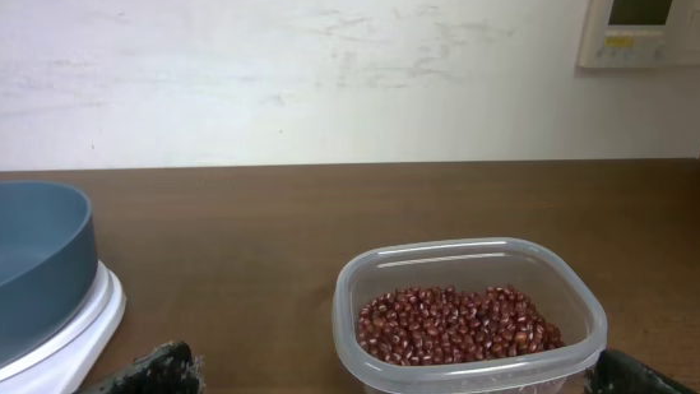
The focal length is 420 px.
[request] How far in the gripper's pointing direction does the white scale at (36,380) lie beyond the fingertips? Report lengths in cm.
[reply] Around 11.8 cm forward.
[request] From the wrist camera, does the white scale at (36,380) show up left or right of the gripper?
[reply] Hmm, left.
